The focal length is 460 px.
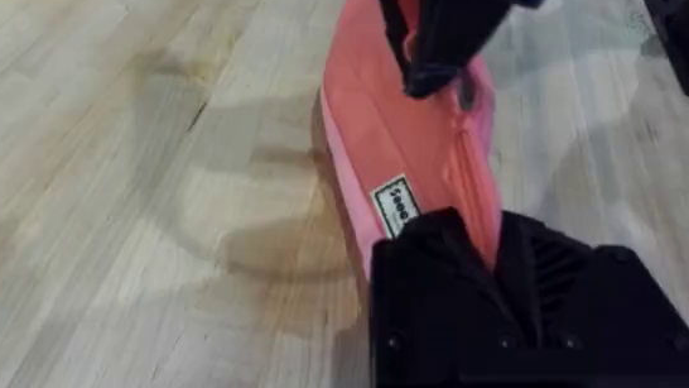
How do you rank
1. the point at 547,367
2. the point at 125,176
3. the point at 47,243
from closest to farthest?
the point at 547,367 < the point at 47,243 < the point at 125,176

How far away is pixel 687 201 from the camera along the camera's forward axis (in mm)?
316

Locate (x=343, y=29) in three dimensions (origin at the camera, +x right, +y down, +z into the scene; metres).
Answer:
(0.000, -0.099, 0.275)

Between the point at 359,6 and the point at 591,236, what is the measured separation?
0.668 feet

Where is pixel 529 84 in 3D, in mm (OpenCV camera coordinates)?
(155, -92, 377)

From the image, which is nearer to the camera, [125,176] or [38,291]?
[38,291]

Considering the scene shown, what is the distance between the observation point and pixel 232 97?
0.330m

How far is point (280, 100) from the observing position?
1.094 ft

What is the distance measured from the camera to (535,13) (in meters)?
0.447

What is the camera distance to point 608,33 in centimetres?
43.9

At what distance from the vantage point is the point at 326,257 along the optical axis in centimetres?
26.2

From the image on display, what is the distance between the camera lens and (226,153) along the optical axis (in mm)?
299

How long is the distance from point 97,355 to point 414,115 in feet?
0.610

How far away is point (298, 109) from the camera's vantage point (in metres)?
0.330

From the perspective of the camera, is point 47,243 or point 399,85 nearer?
point 399,85

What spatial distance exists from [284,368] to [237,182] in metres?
0.116

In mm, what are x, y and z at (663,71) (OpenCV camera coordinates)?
(294, -113, 411)

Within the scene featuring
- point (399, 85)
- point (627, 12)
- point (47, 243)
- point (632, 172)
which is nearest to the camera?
point (399, 85)

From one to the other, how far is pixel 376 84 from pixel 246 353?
0.150 m

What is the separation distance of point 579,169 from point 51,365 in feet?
1.097

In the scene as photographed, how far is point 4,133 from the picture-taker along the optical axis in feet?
0.952

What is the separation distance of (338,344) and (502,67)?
276 mm

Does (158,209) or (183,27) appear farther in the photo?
(183,27)
